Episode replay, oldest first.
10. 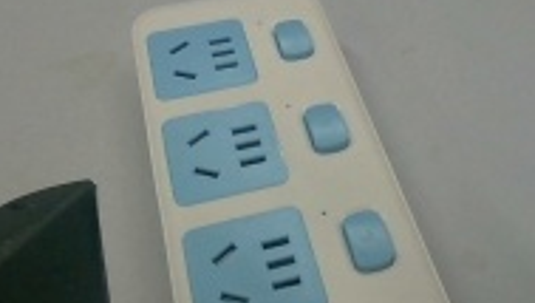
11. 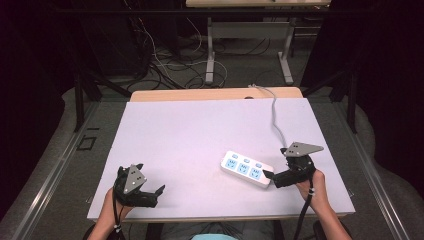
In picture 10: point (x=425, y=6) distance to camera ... 0.270 m
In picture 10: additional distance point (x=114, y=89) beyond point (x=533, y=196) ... 0.042 m
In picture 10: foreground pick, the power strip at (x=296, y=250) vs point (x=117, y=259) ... the power strip at (x=296, y=250)
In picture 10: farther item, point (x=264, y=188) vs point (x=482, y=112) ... point (x=482, y=112)
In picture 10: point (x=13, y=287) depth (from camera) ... 0.075 m
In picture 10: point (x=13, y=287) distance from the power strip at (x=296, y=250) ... 0.102 m
